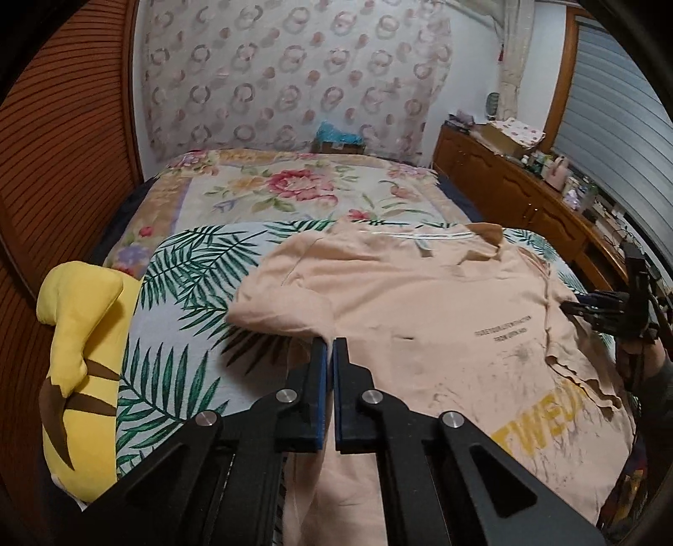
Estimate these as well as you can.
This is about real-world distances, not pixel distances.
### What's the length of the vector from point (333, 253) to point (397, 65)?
1.964 metres.

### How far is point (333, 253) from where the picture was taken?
0.216 metres.

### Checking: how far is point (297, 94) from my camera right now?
1.442 metres.

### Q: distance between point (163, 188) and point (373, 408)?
0.968 metres.

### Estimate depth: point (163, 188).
0.735 metres.

